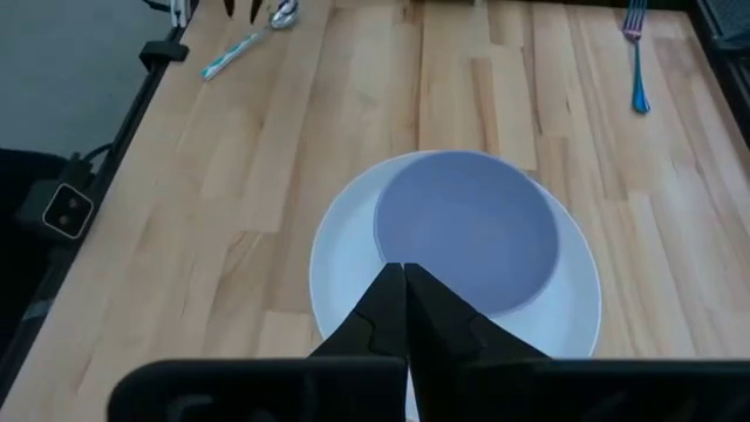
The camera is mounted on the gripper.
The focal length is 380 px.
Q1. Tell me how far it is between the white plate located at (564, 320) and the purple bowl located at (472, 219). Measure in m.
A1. About 0.121 meters apart.

